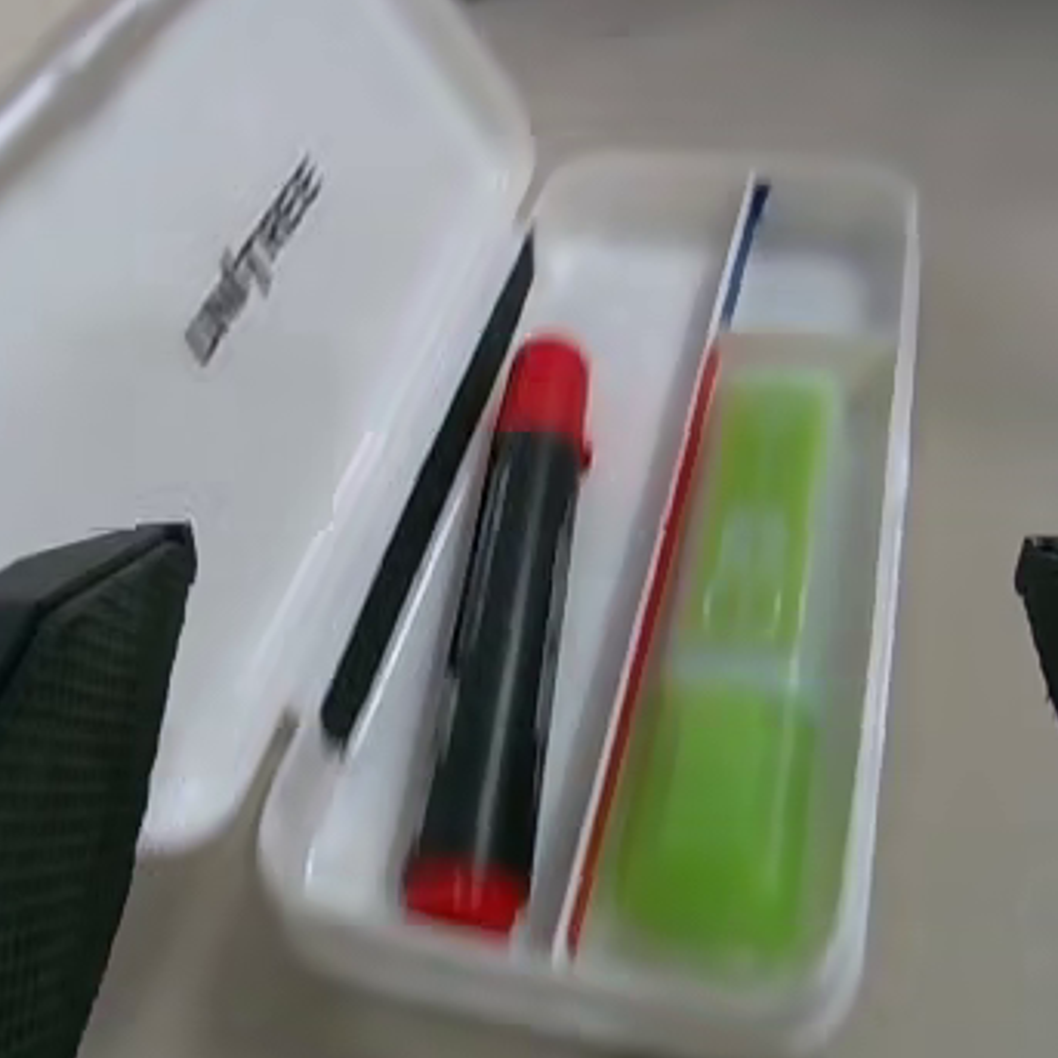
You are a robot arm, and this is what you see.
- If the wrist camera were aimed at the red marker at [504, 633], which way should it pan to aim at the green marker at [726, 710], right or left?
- Right.
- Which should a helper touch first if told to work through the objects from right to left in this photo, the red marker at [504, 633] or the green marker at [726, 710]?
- The green marker.
